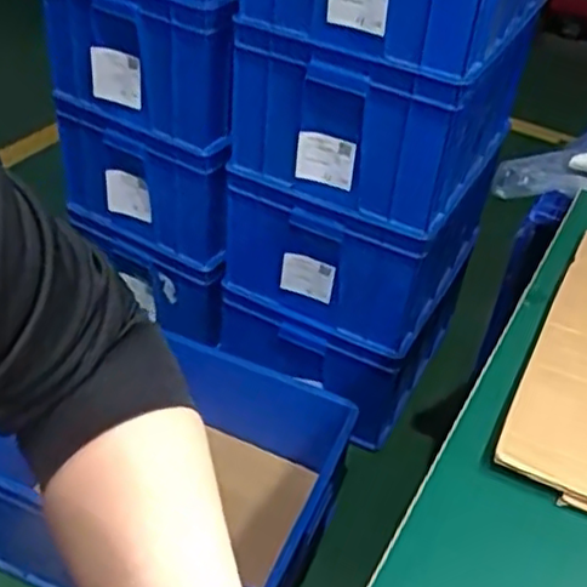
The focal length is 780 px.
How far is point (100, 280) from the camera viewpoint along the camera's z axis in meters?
0.369

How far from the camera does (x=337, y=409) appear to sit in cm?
140.1

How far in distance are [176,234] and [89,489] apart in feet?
4.275

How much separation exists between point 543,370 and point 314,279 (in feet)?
2.722

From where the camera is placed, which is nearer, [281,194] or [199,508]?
[199,508]

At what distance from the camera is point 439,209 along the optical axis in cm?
138.1

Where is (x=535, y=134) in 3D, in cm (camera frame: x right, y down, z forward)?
(86.0, -56.7, 274.4)

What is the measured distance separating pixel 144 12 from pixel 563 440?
3.512ft

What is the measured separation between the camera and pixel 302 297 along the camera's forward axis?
5.017 ft

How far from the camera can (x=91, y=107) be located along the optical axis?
155.8 centimetres

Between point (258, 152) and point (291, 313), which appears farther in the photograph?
point (291, 313)

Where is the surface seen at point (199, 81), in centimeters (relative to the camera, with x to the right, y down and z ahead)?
(-16.9, -37.9, 137.5)

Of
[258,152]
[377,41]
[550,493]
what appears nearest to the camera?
[550,493]

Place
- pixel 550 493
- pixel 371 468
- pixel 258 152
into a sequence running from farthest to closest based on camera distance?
1. pixel 371 468
2. pixel 258 152
3. pixel 550 493

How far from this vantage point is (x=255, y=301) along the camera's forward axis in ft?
5.257

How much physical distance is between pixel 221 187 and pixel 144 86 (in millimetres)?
236

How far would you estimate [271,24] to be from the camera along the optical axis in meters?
1.237

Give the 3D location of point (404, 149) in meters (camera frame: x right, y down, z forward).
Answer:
(0.182, -0.235, 1.264)

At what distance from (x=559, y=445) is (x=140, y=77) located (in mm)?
1094

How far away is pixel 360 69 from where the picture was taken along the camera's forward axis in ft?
3.920

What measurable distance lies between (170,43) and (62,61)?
0.287m

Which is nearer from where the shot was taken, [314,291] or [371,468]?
[314,291]

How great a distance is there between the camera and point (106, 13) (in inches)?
55.23
